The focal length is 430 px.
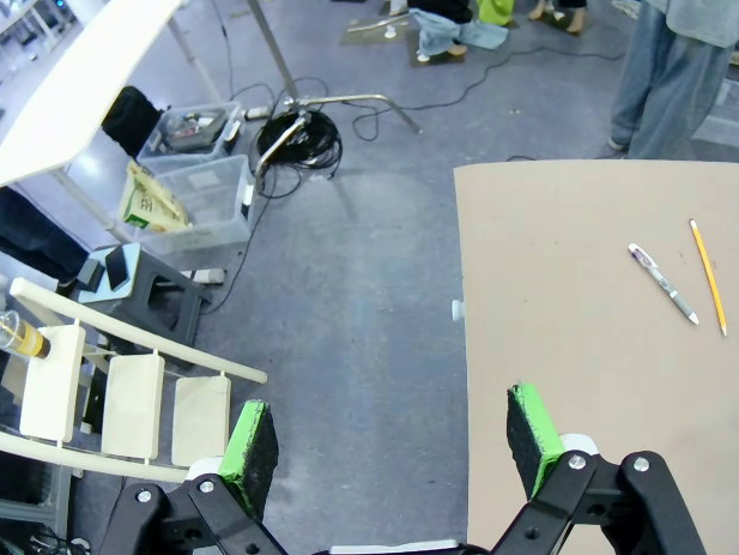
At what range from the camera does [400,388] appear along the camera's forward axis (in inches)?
54.97

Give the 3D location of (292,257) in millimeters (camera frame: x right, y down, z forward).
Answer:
(-306, -82, 1714)

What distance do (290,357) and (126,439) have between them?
65.5cm

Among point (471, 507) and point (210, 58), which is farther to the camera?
point (210, 58)

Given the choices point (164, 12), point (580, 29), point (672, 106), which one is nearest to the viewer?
point (672, 106)

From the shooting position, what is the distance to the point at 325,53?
7.470 feet

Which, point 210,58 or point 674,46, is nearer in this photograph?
point 674,46

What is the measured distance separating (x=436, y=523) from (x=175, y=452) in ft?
2.888

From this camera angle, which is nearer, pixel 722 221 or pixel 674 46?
pixel 722 221

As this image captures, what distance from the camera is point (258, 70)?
237.1 cm

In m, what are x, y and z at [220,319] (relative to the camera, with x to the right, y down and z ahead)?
(-0.596, 0.167, 1.671)

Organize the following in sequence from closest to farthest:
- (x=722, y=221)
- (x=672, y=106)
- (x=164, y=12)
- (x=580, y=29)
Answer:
1. (x=722, y=221)
2. (x=672, y=106)
3. (x=164, y=12)
4. (x=580, y=29)

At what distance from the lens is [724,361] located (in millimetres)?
418

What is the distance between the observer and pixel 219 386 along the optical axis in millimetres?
1332

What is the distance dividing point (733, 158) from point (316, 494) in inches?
90.42

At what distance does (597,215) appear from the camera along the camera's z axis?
0.546 meters

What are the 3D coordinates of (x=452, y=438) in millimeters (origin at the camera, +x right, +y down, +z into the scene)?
(261, 507, 1293)

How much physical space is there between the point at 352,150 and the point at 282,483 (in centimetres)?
139.5

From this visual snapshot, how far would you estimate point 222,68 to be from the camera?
2471 millimetres

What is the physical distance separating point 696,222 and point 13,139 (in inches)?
74.90

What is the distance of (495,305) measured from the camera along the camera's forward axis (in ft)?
1.714

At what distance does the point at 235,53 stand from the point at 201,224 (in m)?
1.507

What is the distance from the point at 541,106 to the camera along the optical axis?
1.791 metres
